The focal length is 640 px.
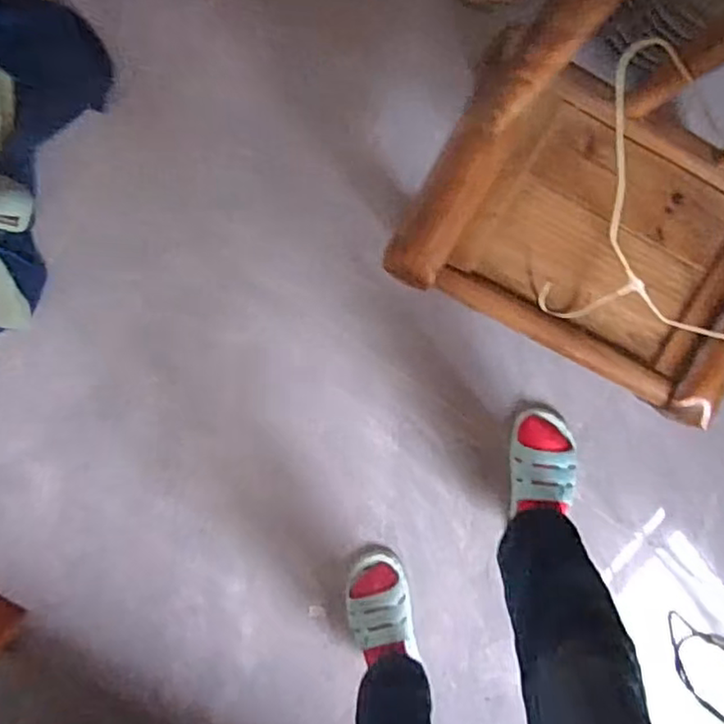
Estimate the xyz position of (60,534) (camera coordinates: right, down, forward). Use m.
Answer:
(-0.468, 0.265, 1.110)

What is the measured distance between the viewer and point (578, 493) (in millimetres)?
1007

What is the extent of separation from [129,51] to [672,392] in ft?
2.744

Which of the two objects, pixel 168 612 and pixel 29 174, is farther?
pixel 168 612

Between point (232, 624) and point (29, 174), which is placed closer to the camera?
point (29, 174)

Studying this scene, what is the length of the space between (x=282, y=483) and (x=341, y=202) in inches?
17.56

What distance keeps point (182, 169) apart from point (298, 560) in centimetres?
63.6

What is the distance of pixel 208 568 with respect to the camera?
1093 mm

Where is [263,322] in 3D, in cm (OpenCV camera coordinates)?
(-14.2, -6.2, 97.8)

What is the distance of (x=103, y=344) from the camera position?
3.348 feet

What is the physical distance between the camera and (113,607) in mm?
1127

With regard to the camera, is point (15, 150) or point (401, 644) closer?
point (15, 150)

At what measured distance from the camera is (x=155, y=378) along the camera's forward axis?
1.027 metres

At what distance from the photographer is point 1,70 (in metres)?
0.895

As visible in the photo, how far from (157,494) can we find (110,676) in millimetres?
320

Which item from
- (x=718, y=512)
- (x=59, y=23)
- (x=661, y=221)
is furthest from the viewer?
(x=718, y=512)

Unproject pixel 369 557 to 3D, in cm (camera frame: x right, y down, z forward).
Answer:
(1.8, 30.8, 106.0)

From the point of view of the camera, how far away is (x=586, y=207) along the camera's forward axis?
0.616 metres

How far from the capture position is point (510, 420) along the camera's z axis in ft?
3.282

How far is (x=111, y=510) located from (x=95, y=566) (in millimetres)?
101

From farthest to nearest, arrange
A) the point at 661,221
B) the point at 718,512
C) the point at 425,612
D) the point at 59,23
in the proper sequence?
the point at 425,612, the point at 718,512, the point at 59,23, the point at 661,221

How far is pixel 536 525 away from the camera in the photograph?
0.930m

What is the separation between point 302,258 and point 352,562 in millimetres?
502
